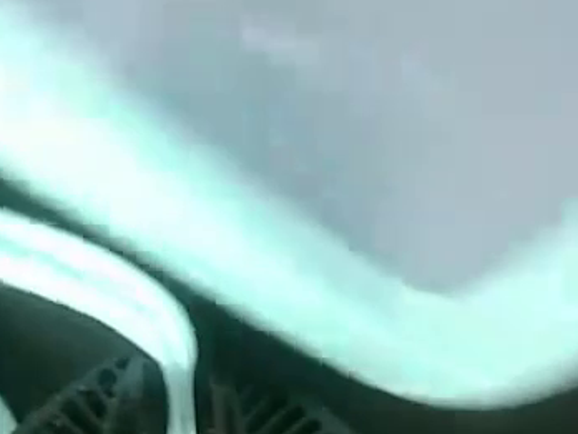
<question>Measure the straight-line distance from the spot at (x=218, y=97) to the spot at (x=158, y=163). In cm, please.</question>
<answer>1.4</answer>
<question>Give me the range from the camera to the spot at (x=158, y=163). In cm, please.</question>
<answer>11.5</answer>
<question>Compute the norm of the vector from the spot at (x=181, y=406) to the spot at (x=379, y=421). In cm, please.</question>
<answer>3.7</answer>
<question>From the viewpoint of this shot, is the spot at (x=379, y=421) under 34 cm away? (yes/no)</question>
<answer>yes</answer>
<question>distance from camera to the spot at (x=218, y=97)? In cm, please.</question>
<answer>11.3</answer>
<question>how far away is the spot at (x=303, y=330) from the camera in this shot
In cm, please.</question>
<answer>12.6</answer>
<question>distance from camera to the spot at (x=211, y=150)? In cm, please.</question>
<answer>11.6</answer>
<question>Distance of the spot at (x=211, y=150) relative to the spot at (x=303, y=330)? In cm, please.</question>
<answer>3.4</answer>
